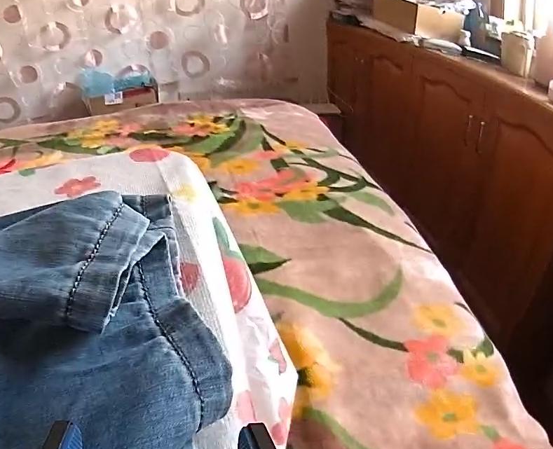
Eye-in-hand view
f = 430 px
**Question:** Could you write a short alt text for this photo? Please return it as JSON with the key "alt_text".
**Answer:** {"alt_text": "Blue denim garment on a flower-patterned bed, with brown wooden cabinets along the right side of the room"}

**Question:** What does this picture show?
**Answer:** It shows a room where a piece of blue denim clothing lies on a white patterned cloth over a floral bedspread, beside a row of wooden cabinets.

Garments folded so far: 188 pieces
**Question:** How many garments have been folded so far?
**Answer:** 188 pieces

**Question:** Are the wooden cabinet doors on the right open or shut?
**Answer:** The cabinet doors are shut.

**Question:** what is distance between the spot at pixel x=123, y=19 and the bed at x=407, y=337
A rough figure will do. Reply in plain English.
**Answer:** The vector from the spot at pixel x=123, y=19 to the bed at x=407, y=337 has a length of 70 inches.

